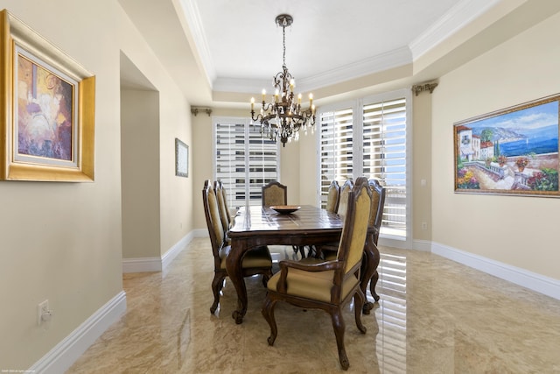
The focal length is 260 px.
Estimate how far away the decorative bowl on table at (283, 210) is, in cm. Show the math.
Opposite edges: (270, 207), (300, 207)
Actual span ≈ 35.8 cm
Apparent span = 300 − 270 = 30 px
Distance from the camera = focal length × actual span ÷ apparent span = 260 × 35.8 ÷ 30 = 310.3 cm
